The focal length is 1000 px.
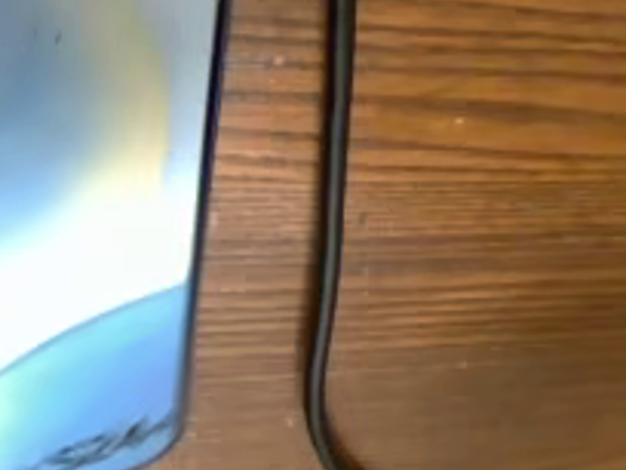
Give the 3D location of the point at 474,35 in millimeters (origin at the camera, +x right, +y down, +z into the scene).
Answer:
(28, -35, 171)

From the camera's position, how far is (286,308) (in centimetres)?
21.4

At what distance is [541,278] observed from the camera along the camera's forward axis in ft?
0.725

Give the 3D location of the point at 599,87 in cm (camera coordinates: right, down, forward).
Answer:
(5.5, -2.8, 18.4)

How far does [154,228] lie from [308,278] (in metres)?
0.044

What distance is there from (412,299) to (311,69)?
0.067m

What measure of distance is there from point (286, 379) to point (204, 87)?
3.62 inches

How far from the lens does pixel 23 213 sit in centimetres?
16.2

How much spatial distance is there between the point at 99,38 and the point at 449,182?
7.6 centimetres

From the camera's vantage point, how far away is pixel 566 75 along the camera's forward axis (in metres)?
0.181

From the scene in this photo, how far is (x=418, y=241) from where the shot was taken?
0.675 ft

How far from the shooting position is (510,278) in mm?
219

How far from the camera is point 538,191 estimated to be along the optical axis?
20.1 centimetres

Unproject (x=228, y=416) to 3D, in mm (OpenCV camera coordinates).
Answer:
(-18, 41, 236)

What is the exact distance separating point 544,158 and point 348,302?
52 mm

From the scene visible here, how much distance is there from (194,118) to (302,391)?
0.093 metres

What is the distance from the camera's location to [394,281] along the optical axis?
21.3 centimetres

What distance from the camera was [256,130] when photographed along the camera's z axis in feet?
0.587
